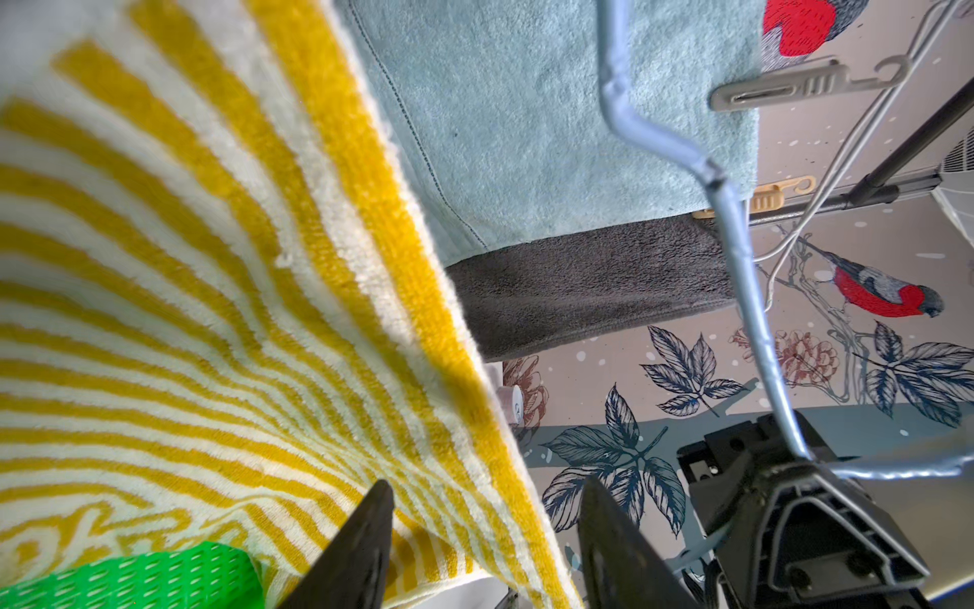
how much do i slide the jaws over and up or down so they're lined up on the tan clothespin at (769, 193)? 208 mm right, 39 mm up
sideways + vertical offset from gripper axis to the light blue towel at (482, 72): 2 mm left, 110 mm up
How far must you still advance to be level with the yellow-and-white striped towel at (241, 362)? 44 mm
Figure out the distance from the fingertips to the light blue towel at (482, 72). 231 mm
